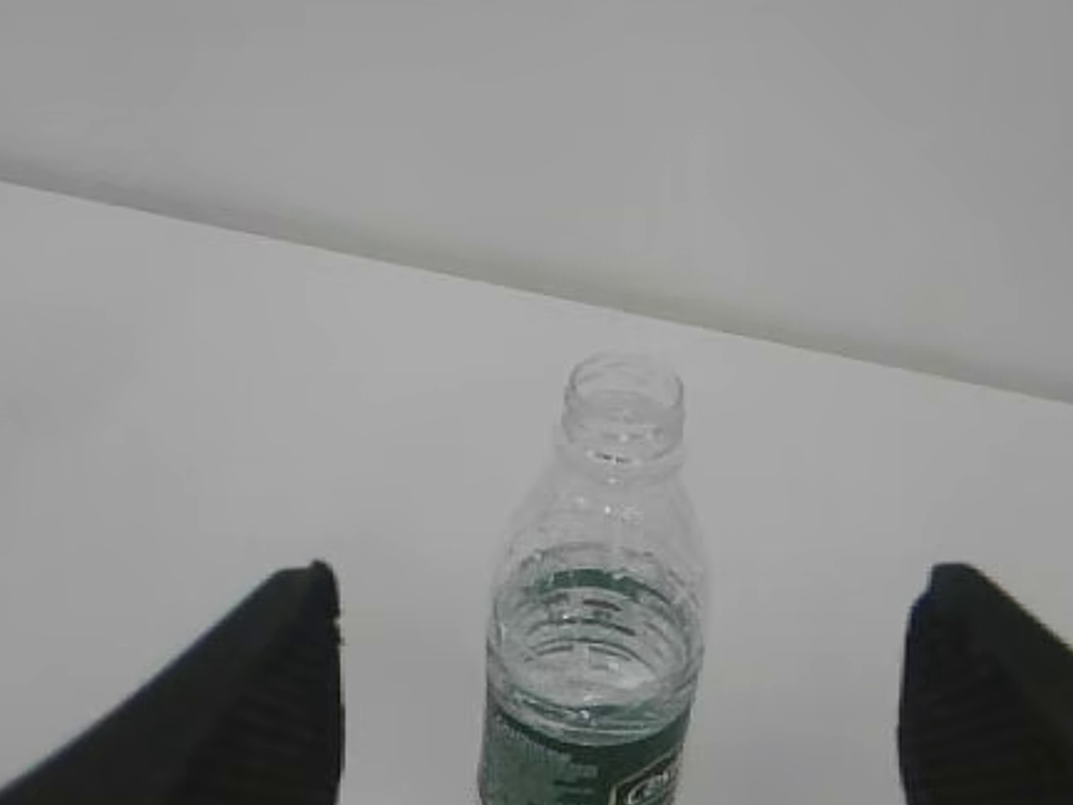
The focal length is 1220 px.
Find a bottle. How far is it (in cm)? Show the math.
Location: (599, 602)
Edges: (490, 625), (701, 637)
Span in pixels = √((701 − 490)² + (637 − 625)²) = 211 px
Real span ≈ 5.7 cm
Distance from the camera = focal length × real span / span in pixels = 1220 × 5.7 / 211 = 33.0 cm
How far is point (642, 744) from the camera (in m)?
0.321
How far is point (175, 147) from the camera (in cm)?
66.4
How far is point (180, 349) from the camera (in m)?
0.563
